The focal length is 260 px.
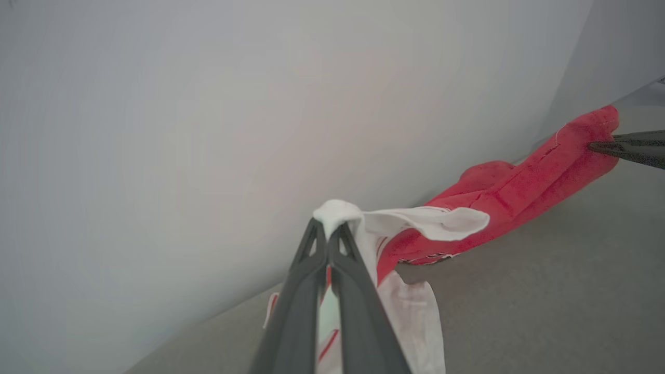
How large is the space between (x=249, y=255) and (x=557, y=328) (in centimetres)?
42.1

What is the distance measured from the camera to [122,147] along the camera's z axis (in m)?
0.267

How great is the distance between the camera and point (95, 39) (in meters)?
0.212

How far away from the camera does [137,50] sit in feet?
0.715

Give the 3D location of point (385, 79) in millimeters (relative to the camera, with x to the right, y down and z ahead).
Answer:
(69, -125, 317)

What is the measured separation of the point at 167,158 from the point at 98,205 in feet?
0.356

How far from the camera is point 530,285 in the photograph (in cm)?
29.1

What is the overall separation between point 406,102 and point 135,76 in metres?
0.309

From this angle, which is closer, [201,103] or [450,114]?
[201,103]

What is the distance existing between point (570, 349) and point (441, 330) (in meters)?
0.122

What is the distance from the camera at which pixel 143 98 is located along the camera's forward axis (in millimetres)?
243

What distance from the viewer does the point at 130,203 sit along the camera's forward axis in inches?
12.32

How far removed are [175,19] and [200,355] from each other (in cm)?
36.8

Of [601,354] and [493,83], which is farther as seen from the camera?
[493,83]

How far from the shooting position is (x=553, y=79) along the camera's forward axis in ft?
1.378

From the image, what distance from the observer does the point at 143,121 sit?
0.843 feet

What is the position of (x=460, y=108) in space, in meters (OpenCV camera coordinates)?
(0.200, -0.110, 0.390)

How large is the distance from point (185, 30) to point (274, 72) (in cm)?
8.5

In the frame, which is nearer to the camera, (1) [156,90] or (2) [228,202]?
(1) [156,90]

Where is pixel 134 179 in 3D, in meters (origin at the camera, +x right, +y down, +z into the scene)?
(-0.230, 0.000, 0.295)

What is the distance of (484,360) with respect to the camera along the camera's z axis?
0.245 meters
